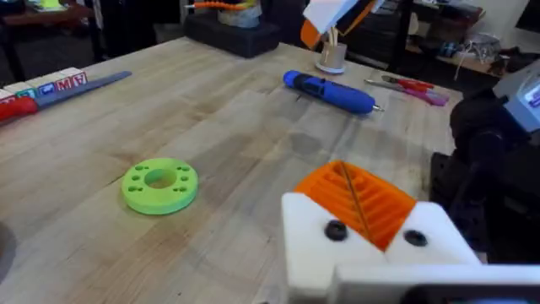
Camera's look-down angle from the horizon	35°
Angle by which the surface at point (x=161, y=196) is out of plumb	85°
